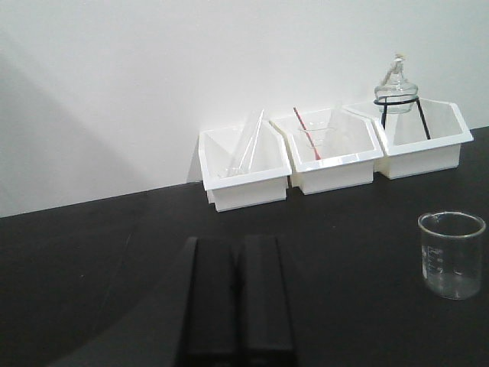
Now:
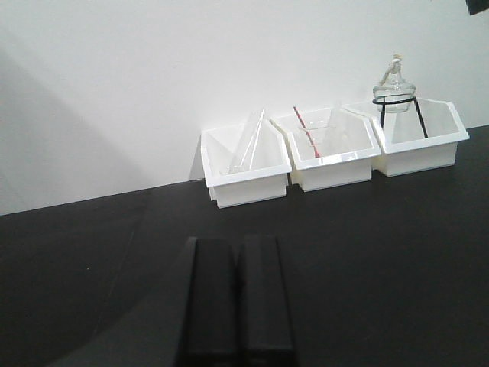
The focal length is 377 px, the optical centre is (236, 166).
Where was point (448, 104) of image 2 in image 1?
[452, 105]
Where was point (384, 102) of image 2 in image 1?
[386, 102]
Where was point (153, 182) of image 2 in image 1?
[151, 184]
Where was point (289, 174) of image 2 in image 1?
[289, 177]
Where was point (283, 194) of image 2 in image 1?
[283, 197]
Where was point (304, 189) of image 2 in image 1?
[304, 192]
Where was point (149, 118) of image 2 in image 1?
[146, 120]
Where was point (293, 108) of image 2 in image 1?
[293, 109]
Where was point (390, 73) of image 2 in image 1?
[392, 73]
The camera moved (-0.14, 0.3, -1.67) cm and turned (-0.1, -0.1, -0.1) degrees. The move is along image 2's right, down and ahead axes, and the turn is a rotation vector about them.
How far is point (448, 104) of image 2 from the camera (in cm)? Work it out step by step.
Match in image 1: (452, 105)
Lens distortion: small
Corrected for the turn = (452, 105) rotated by (0.1, 0.1, 0.1) degrees = (453, 105)
Disparity in x = 453 - 448 = 5 px, too small to triangulate
Depth ≈ 70.3 cm
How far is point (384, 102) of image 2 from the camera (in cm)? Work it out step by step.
Match in image 1: (386, 102)
Lens distortion: small
Corrected for the turn = (386, 102) rotated by (0.1, 0.1, 0.1) degrees = (387, 102)
Disparity in x = 387 - 384 = 3 px, too small to triangulate
Depth ≈ 72.7 cm
